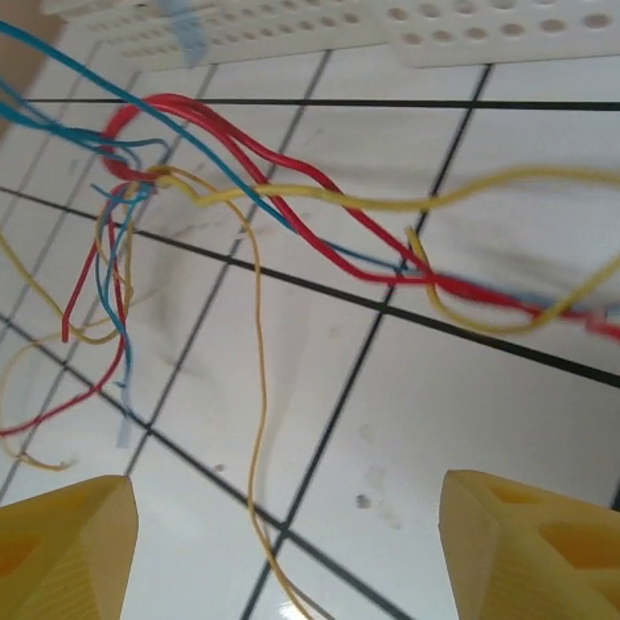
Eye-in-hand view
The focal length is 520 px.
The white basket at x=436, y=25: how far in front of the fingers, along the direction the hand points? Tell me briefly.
The approach-axis offset between the TCP and the white basket at x=436, y=25 is 17.8 centimetres.
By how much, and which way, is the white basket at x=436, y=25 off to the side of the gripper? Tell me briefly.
Taken left-right from the claw, the white basket at x=436, y=25 is located 6.4 centimetres right.
